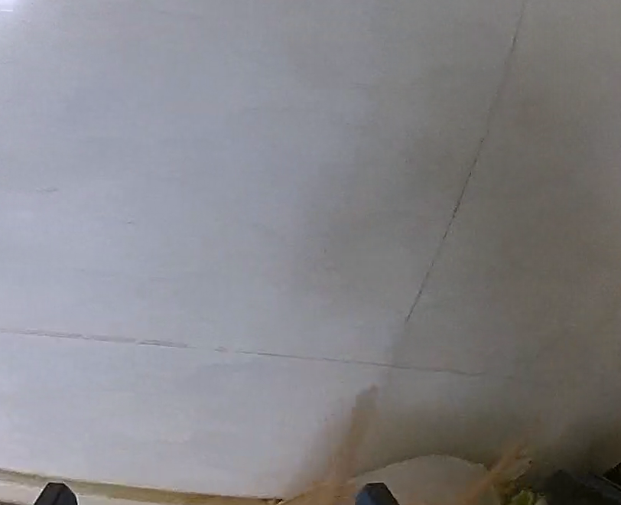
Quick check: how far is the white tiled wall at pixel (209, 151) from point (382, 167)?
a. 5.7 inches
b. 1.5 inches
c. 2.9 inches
c
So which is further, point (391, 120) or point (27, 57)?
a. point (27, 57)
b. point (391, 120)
b
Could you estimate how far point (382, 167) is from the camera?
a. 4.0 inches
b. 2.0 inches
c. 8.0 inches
c
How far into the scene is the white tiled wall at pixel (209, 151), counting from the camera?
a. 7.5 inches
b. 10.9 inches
a
